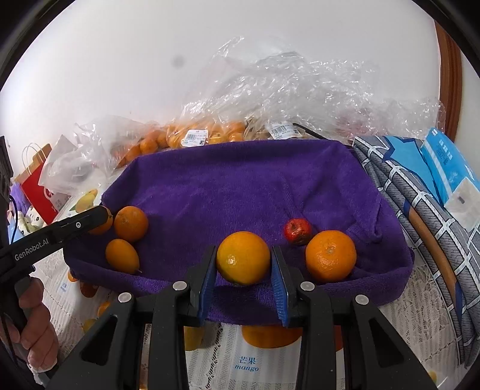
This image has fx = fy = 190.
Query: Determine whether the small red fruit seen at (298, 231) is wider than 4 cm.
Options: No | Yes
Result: No
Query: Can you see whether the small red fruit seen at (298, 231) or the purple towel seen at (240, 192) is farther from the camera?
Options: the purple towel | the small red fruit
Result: the purple towel
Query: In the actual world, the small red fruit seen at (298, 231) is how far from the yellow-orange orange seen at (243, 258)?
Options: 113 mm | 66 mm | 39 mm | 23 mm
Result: 66 mm
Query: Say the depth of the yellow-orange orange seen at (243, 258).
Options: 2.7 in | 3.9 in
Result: 3.9 in
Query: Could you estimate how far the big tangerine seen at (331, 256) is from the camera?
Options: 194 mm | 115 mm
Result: 115 mm
